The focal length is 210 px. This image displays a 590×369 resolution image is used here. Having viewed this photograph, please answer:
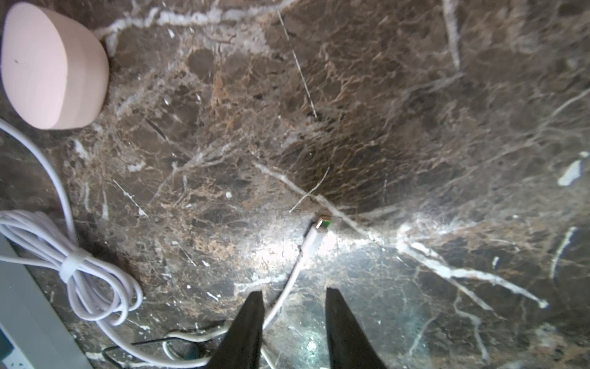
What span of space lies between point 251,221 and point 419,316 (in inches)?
4.65

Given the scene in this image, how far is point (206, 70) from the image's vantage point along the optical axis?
11.4 cm

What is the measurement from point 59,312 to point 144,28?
0.902 ft

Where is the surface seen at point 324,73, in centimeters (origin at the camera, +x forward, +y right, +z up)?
(10.2, 1.5, 5.1)

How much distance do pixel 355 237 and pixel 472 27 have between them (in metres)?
0.105

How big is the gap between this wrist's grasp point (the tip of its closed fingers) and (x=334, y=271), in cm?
4.4

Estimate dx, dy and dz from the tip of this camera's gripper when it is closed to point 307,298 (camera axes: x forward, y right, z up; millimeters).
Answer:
(46, 9, -23)

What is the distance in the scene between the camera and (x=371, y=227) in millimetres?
118

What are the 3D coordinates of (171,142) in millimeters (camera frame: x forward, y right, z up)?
(131, -78, 24)

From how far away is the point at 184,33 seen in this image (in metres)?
0.111

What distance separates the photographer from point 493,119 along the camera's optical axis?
0.305ft

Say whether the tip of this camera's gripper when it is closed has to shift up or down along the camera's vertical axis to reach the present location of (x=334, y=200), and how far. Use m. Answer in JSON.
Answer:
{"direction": "up", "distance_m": 0.042}

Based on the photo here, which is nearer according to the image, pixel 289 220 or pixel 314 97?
pixel 314 97

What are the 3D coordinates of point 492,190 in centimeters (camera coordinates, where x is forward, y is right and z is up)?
(10.1, 9.7, -0.3)

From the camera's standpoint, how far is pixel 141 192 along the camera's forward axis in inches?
5.76

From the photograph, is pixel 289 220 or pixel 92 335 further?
pixel 92 335

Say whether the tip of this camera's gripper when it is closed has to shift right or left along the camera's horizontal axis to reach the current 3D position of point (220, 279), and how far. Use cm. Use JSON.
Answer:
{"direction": "left", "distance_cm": 5.6}

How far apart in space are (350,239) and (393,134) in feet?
0.196

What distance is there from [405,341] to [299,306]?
7.1 centimetres

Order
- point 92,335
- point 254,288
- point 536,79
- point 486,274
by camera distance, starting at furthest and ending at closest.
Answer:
point 92,335 > point 254,288 > point 486,274 > point 536,79

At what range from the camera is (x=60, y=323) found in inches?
8.37

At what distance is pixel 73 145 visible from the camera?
0.484 ft

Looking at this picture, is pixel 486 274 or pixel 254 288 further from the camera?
pixel 254 288

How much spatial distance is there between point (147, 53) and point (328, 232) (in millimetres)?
143

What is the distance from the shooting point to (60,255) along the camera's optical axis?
0.515ft

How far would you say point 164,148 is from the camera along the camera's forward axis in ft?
0.435

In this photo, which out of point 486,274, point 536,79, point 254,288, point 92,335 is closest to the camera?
point 536,79
